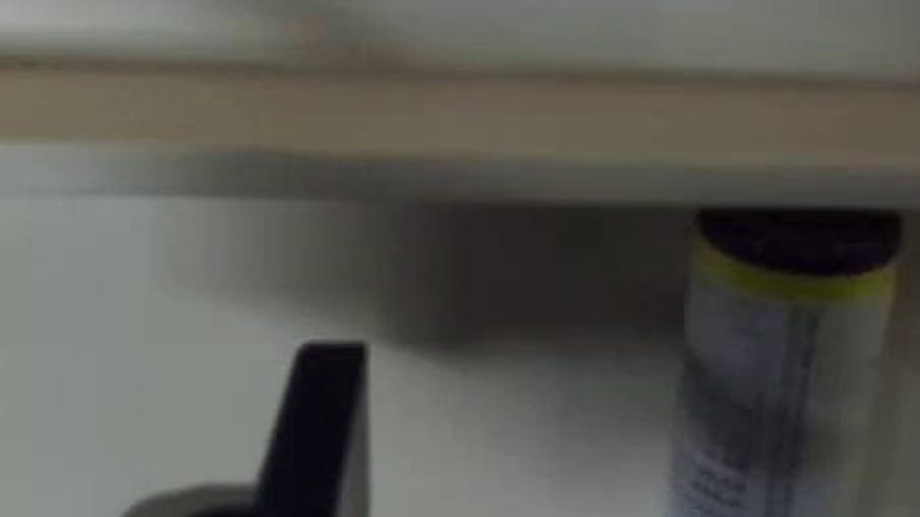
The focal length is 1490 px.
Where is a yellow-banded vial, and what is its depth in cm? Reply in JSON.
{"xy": [768, 465], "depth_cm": 17.6}
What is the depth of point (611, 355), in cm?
19.0
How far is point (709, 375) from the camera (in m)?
0.175
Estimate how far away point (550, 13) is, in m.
0.170
